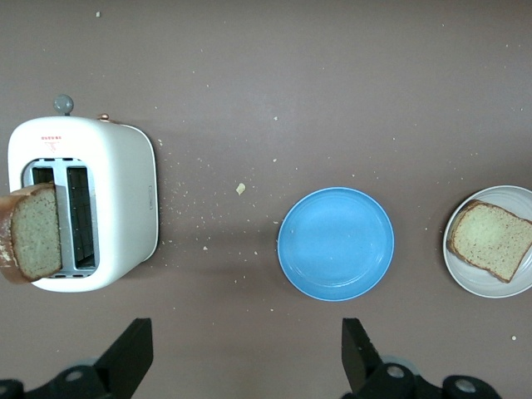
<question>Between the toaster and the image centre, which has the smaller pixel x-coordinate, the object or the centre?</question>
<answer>The object.</answer>
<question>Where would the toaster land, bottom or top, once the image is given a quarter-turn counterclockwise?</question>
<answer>Bottom.</answer>
